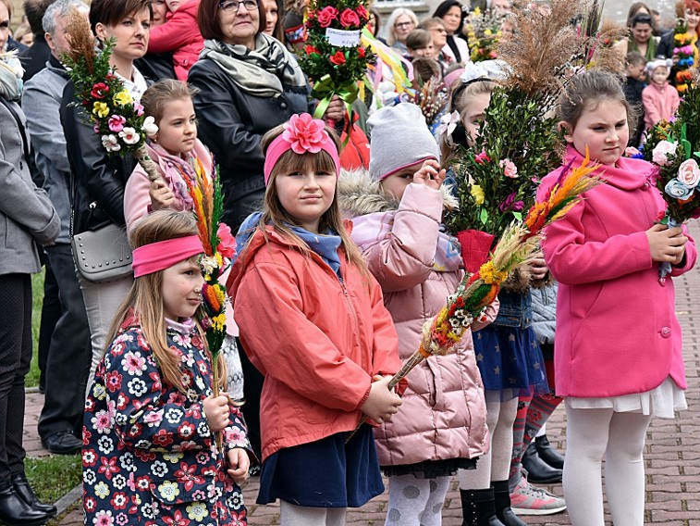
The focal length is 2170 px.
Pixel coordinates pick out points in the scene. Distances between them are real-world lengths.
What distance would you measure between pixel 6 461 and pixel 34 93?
2982mm

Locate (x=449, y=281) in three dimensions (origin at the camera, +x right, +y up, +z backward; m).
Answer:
(0.42, -0.08, -9.11)

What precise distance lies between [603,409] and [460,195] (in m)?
1.21

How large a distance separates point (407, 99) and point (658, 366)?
19.2 ft

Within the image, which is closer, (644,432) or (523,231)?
(523,231)

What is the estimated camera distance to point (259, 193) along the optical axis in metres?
11.8

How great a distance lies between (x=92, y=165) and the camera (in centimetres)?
1029

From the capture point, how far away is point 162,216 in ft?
25.5

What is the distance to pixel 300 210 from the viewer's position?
800 cm

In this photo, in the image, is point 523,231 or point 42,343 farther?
point 42,343

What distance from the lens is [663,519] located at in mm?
10417

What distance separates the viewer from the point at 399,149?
9.02 m

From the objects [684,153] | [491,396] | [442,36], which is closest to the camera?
[684,153]

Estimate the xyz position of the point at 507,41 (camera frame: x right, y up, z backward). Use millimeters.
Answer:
(607, 856, -8395)

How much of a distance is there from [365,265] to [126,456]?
1297 millimetres

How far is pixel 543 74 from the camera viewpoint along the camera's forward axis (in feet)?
27.2

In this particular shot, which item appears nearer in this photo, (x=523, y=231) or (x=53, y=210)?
(x=523, y=231)

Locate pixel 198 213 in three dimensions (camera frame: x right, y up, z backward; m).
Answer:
(-0.49, 0.16, -6.97)

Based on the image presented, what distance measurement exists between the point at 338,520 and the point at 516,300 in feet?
7.59

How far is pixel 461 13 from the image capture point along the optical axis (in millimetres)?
28213

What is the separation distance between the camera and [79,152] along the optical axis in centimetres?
1037

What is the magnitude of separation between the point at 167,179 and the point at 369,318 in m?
2.18

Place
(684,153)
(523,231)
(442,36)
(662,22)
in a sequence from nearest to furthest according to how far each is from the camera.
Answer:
(523,231) < (684,153) < (442,36) < (662,22)
